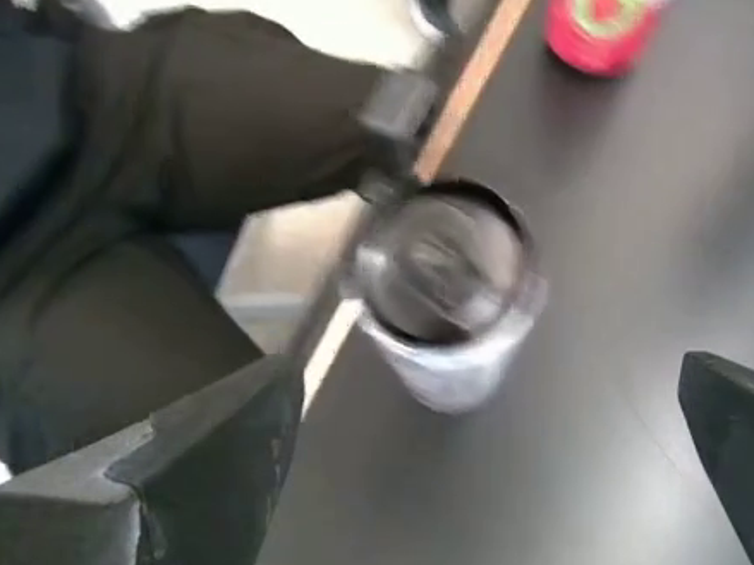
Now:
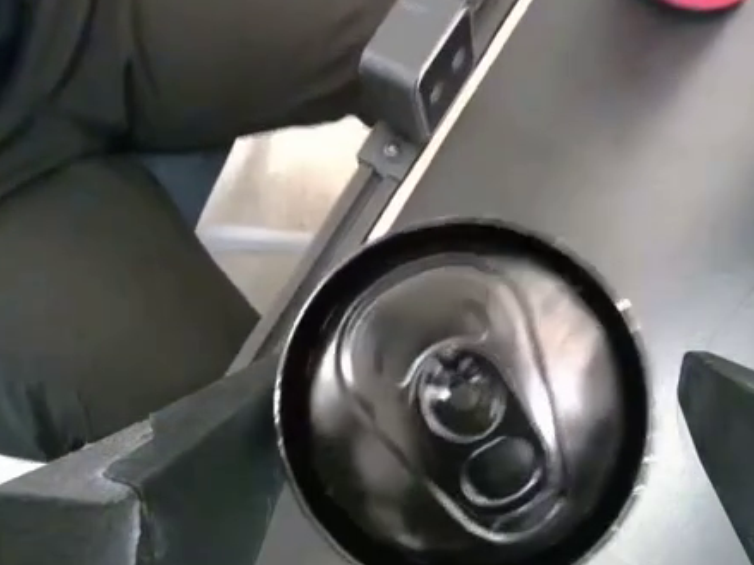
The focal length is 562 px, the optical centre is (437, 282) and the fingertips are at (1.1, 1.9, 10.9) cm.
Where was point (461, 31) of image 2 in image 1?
[434, 106]
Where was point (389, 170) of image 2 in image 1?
[384, 203]
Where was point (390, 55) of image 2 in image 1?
[381, 119]
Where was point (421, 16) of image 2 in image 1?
[399, 92]
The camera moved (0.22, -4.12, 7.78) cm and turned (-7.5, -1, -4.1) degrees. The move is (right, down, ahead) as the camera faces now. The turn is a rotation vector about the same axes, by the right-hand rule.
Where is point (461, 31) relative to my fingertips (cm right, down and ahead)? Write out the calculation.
Match in image 1: (434, 106)
Lens distortion: small
Without the rotation = (434, 106) rotated by (7.5, 1, 4.1) degrees = (460, 22)
Shift in y = 22 - 31 = -9 px, too small to triangulate
Depth ≈ 22.0 cm
Right of the camera = (x - centre x) × depth / focal length = (461 - 437) × 22.0 / 562 = 0.9 cm
Down from the camera = (y - centre y) × depth / focal length = (31 - 282) × 22.0 / 562 = -9.8 cm
Offset = (right, down, depth) - fingertips = (0.9, -9.8, 22.0) - (1.1, 1.9, 10.9) = (-0.2, -11.7, 11.1) cm
If I closed now, would that point be between the fingertips? no
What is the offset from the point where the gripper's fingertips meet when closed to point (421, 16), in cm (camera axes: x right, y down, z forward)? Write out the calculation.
Match in image 1: (399, 92)
Lens distortion: small, but the shift is too small to rely on once the turn is undone
Depth ≈ 21.3 cm
Right of the camera = (x - centre x) × depth / focal length = (421 - 437) × 21.3 / 562 = -0.6 cm
Down from the camera = (y - centre y) × depth / focal length = (16 - 282) × 21.3 / 562 = -10.1 cm
Offset = (right, down, depth) - fingertips = (-0.6, -10.1, 21.3) - (1.1, 1.9, 10.9) = (-1.7, -12.0, 10.4) cm
If I closed now, would that point be between the fingertips? no
